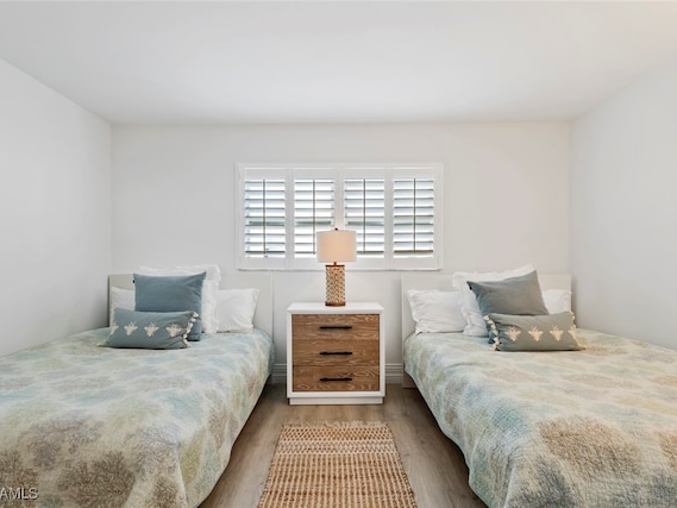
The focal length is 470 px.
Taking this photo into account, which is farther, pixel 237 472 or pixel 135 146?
pixel 135 146

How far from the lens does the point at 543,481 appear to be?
5.12 feet

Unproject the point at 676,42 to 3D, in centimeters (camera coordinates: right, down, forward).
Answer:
(188, -118, 264)

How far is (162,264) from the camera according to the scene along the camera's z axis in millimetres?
4154

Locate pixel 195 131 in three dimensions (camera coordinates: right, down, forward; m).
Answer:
(-1.26, -1.08, 4.17)

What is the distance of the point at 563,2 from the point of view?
2188mm

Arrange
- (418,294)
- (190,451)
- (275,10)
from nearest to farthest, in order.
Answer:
(190,451) → (275,10) → (418,294)

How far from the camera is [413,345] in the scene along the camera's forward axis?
354cm

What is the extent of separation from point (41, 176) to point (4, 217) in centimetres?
48

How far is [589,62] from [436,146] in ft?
4.79

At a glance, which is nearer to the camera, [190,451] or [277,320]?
[190,451]

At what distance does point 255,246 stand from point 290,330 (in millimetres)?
937

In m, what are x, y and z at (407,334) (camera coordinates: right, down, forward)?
(0.59, 0.69, 4.03)

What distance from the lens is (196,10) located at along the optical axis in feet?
7.29

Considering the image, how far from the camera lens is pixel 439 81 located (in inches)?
124

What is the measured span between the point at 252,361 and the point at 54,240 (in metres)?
1.70

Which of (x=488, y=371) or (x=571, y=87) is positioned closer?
(x=488, y=371)

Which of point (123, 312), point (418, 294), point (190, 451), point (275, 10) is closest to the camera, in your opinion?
point (190, 451)

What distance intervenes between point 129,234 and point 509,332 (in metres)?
3.24

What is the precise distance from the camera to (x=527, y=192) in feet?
13.6

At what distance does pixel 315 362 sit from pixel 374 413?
0.56 m

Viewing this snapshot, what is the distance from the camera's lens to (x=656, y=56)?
2818 millimetres

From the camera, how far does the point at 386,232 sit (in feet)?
13.5
